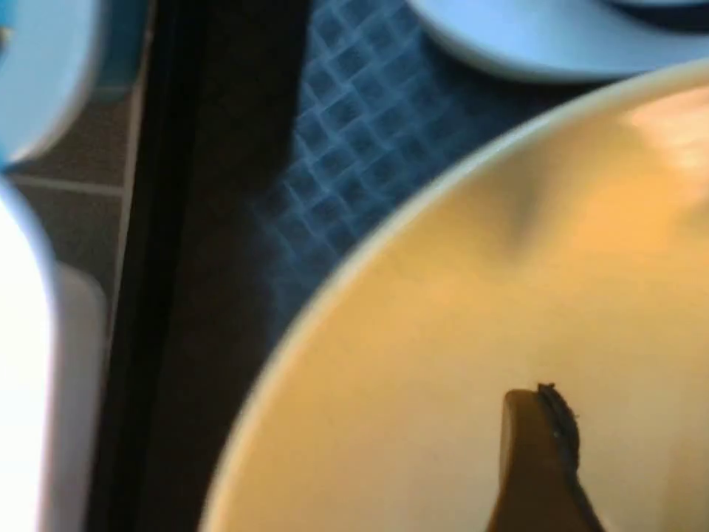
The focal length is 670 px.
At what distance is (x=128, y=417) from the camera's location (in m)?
0.206

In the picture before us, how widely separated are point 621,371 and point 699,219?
1.89 inches

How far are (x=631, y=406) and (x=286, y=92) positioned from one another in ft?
0.432

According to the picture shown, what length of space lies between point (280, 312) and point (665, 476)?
0.120 metres

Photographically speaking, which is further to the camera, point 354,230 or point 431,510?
point 354,230

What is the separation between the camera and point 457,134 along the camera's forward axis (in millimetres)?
193

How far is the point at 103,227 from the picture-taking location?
208 mm

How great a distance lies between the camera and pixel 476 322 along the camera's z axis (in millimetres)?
146

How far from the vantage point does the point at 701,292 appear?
0.521 feet

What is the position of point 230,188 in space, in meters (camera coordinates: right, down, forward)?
(-0.037, -0.023, 0.203)

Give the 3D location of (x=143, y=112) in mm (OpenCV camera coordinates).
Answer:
(-59, -43, 194)

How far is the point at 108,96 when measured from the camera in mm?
197

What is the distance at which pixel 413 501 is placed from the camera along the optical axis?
0.153 metres

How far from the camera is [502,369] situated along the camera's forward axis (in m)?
0.160

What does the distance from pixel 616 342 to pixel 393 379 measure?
6.5 centimetres

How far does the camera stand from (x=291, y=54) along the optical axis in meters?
0.197

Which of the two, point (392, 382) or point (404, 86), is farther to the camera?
point (404, 86)

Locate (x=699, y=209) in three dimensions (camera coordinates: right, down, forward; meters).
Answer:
(0.074, -0.012, 0.140)

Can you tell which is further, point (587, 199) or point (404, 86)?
point (404, 86)

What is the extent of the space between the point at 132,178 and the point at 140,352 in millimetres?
52

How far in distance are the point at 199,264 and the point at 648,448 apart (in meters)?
0.140
